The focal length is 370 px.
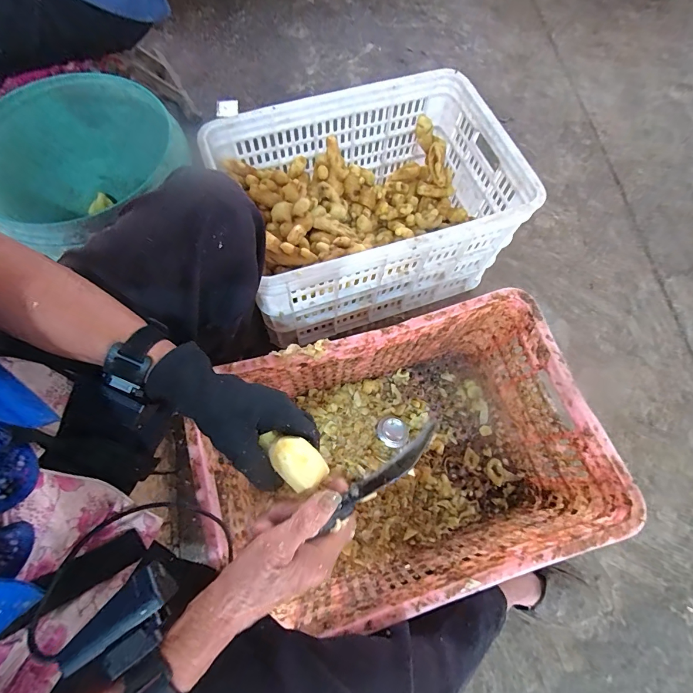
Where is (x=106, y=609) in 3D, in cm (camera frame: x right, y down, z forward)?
(-16.5, 18.1, 25.2)

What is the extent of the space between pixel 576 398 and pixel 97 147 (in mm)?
912

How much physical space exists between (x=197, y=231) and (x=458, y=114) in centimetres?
63.1

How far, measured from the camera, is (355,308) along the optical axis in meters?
0.732

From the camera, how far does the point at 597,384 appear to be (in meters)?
0.803

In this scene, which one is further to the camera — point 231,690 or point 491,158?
point 491,158

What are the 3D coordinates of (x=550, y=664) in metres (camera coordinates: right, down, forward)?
(0.346, 0.539, 0.621)

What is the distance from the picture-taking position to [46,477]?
1.036 feet

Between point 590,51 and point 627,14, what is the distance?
1.199 ft

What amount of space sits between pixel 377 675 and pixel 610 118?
55.30 inches

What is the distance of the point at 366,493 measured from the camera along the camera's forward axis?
0.325 meters

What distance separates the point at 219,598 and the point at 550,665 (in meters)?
0.665

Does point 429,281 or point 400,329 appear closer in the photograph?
point 400,329

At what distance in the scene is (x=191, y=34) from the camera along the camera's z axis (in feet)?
3.754

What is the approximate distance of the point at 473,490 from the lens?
2.291ft

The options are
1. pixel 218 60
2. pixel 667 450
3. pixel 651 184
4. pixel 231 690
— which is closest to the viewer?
pixel 231 690

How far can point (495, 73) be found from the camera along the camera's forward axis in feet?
3.646

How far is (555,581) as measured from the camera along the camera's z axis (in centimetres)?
60.5

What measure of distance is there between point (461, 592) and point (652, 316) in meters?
0.804

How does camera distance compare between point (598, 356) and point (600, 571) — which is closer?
point (600, 571)

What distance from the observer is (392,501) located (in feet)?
2.104

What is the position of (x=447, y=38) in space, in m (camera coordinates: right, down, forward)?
(0.319, -0.977, 1.161)

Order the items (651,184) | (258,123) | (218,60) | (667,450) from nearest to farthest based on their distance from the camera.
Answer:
1. (258,123)
2. (667,450)
3. (651,184)
4. (218,60)
